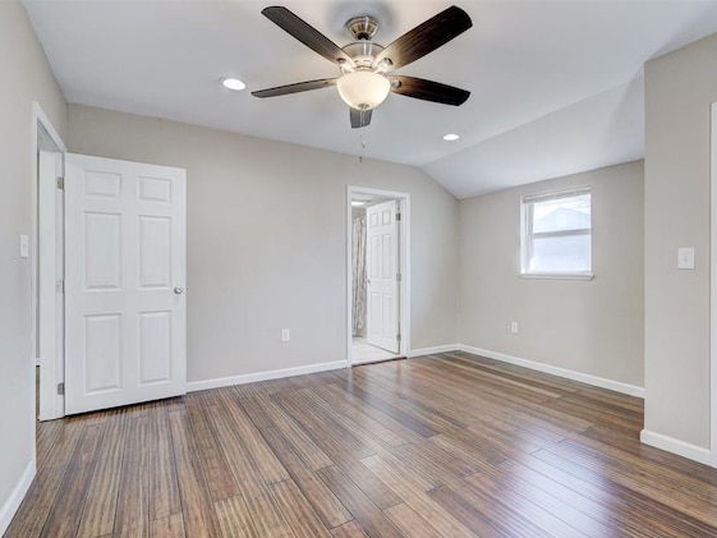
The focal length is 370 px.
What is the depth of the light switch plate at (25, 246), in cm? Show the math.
Opposite edges: (24, 234), (24, 258)
Real span ≈ 12.6 cm
Apparent span = 258 - 234 = 24 px
Distance = focal length * real span / apparent span = 370 * 12.6 / 24 = 194.2 cm
